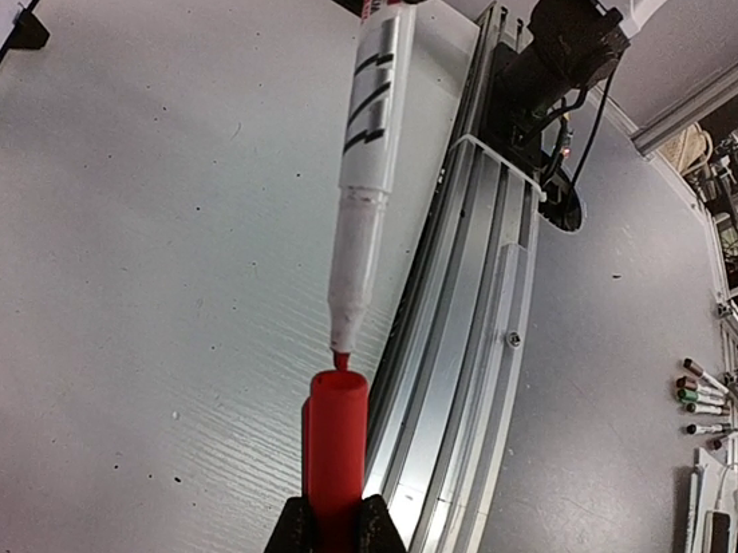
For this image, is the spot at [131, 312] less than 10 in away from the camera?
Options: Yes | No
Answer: Yes
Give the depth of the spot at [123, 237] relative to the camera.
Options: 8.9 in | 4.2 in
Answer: 8.9 in
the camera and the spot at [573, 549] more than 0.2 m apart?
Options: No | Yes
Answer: Yes
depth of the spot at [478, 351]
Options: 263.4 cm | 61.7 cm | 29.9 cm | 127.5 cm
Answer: 29.9 cm
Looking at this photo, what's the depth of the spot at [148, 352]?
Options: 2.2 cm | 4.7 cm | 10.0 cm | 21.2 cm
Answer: 21.2 cm
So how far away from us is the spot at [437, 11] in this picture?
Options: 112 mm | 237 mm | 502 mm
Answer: 502 mm
